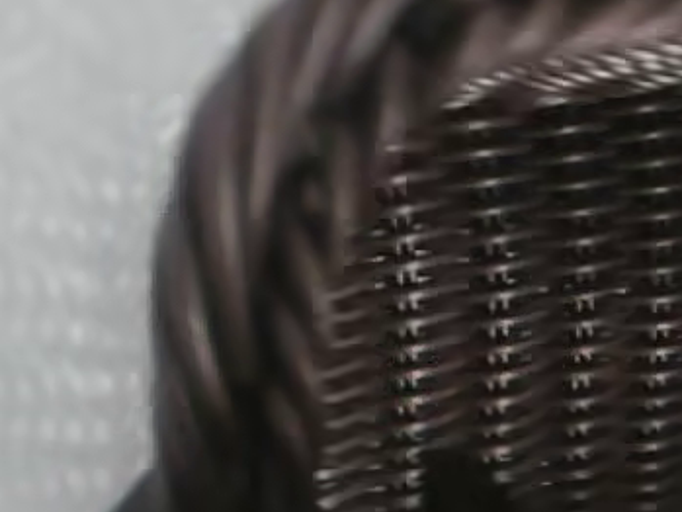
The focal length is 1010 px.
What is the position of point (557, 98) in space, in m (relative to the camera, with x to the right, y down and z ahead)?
(0.047, -0.034, 0.222)

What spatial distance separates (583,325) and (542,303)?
0.01 metres

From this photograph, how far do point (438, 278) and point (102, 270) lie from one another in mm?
73

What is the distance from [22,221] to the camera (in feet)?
0.67

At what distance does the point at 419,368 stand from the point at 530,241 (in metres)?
0.04

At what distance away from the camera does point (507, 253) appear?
22.7 cm

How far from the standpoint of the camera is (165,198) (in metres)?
0.21

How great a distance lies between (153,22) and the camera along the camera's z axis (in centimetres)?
20.5

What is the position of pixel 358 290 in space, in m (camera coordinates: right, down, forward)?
(0.004, 0.008, 0.222)

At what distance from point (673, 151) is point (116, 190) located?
12.4 centimetres

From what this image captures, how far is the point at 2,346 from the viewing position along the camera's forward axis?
8.27 inches

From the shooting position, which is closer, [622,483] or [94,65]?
[94,65]

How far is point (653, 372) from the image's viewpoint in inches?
9.35

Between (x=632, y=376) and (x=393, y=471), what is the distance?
60 millimetres

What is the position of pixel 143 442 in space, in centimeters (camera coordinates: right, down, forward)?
(-4.5, 4.2, 22.7)

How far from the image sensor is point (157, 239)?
0.22 meters

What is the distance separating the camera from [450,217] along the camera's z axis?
0.22 meters

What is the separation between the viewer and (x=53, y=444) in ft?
0.72
